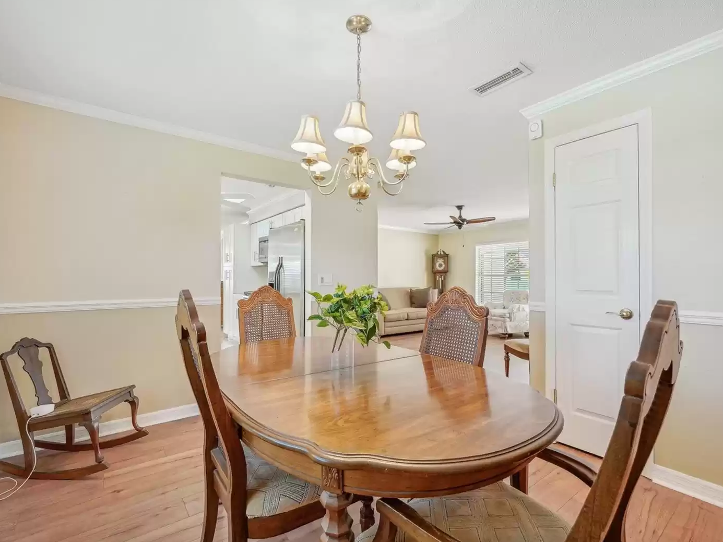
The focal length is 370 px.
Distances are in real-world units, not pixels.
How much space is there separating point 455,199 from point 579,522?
540 centimetres

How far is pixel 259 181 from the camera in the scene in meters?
3.65

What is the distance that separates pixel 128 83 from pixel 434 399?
2612 millimetres

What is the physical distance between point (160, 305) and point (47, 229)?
89 cm

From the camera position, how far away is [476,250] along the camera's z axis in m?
8.57

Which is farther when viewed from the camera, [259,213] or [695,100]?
[259,213]

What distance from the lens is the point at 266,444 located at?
1.08m

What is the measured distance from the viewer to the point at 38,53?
2050mm

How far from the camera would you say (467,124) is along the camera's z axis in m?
2.95

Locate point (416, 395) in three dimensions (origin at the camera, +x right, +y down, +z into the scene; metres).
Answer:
(0.20, 0.44, 1.32)

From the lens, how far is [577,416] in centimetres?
245

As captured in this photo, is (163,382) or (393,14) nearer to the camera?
(393,14)

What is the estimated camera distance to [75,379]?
8.67 ft

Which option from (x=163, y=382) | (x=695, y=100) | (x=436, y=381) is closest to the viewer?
(x=436, y=381)

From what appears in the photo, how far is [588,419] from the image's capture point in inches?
94.2

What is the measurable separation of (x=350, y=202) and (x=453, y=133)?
4.78ft

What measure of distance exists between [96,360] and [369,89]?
273 cm

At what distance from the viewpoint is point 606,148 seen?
7.59ft

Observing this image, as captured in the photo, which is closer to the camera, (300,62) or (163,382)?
(300,62)

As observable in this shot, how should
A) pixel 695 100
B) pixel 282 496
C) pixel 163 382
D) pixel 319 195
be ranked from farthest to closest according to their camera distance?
pixel 319 195
pixel 163 382
pixel 695 100
pixel 282 496

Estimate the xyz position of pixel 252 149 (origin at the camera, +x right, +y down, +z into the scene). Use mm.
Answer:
(-1021, -1139, 3485)

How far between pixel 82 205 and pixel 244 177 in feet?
4.25

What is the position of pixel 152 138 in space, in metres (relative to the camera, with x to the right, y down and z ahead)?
(-1.67, -1.06, 2.97)
